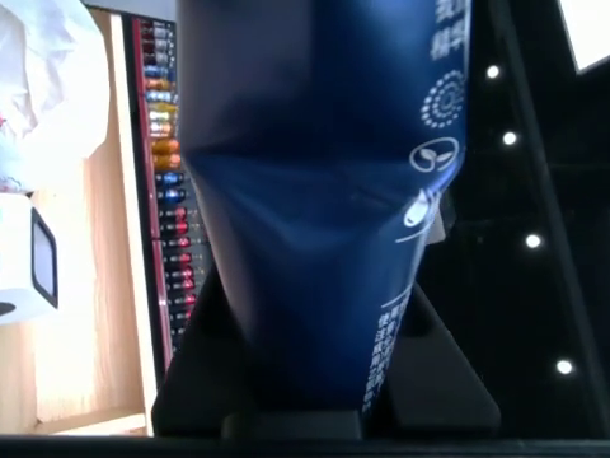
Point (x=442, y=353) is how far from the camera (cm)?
Approx. 7.9 centimeters.
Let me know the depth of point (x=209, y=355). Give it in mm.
Approx. 75 millimeters.
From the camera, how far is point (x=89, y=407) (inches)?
Approx. 25.8 inches.
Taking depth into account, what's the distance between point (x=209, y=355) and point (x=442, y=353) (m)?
Approx. 0.043 meters.
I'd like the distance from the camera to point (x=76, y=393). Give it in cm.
Approx. 65.4 centimeters.
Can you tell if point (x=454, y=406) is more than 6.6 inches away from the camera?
No.
